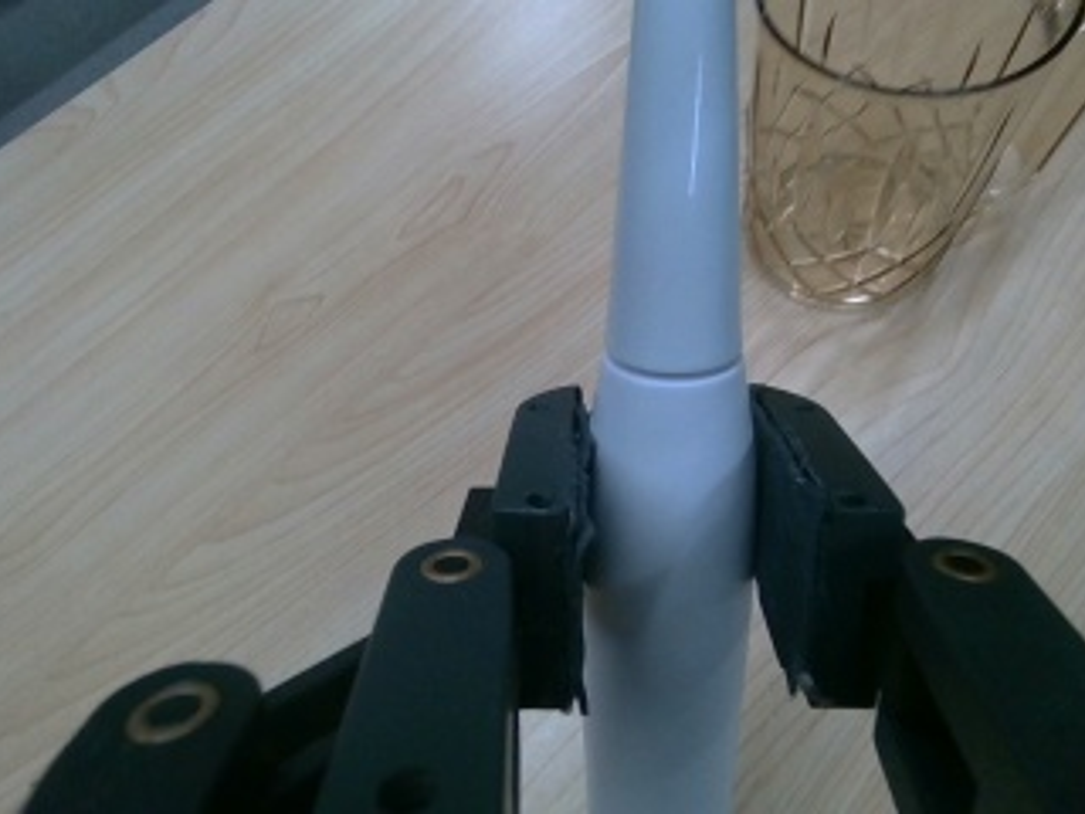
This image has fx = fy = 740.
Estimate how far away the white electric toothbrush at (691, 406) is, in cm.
9.2
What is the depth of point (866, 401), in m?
0.242
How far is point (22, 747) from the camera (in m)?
0.233
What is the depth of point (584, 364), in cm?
26.0
